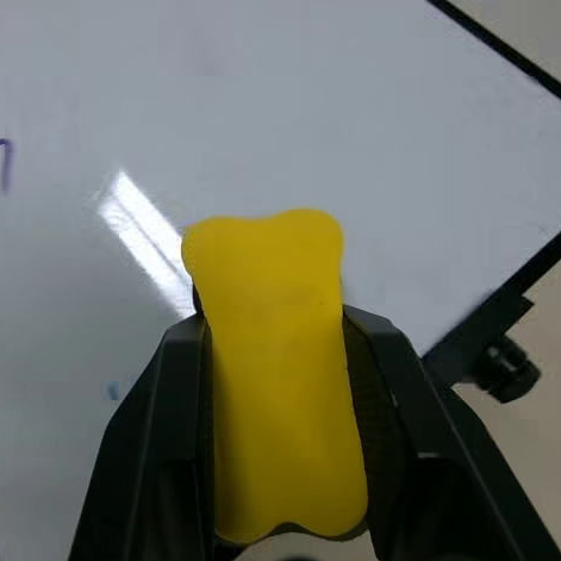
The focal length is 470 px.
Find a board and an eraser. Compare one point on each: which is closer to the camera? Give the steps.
Board: at (209, 107), depth ≈ 14.0 cm
Eraser: at (274, 371), depth ≈ 8.8 cm
Comparison: 8.8 < 14.0
Closer to the camera: eraser
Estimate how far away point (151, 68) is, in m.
0.145
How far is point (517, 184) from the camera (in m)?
0.126
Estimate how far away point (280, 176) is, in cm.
13.2
